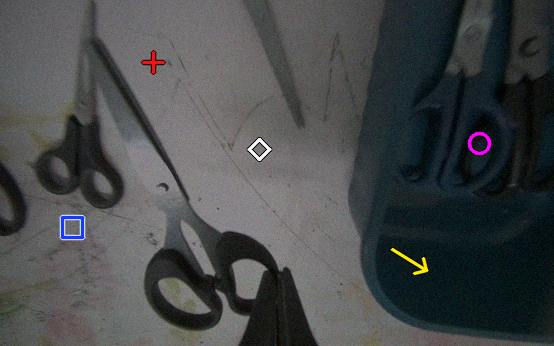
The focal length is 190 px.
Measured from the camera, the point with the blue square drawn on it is 0.18 metres away.
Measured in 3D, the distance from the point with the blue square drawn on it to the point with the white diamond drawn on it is 0.19 metres.
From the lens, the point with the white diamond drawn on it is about 0.15 metres away.
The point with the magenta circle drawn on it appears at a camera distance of 0.13 metres.
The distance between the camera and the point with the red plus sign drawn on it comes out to 0.13 metres.
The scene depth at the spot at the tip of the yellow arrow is 0.13 metres.
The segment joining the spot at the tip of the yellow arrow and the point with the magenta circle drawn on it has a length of 0.09 metres.
